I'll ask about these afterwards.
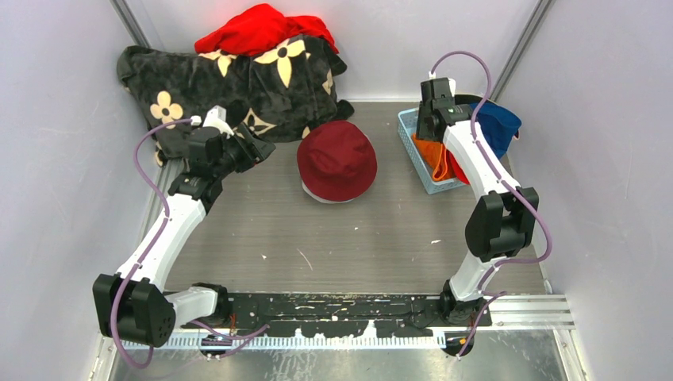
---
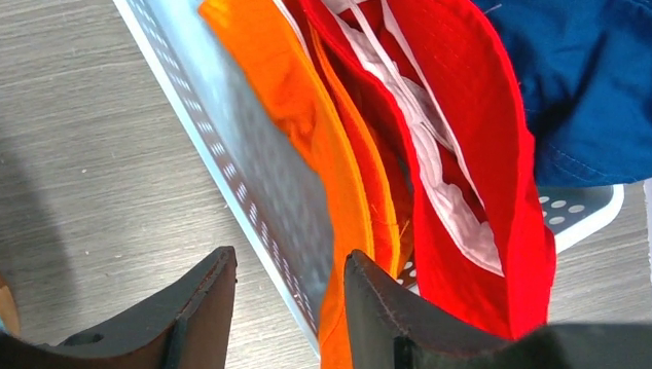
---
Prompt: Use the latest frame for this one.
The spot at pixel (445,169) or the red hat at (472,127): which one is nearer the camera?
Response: the red hat at (472,127)

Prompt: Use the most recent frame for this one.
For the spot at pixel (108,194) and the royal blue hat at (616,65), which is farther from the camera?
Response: the spot at pixel (108,194)

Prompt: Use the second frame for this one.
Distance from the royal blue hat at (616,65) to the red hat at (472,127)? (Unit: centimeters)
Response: 8.8 centimeters

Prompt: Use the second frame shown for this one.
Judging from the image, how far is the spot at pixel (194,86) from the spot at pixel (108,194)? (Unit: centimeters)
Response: 9.7 centimeters

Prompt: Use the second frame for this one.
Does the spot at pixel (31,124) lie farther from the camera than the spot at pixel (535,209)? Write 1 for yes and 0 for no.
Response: 1

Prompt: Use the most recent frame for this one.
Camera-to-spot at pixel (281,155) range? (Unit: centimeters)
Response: 31.9 centimeters

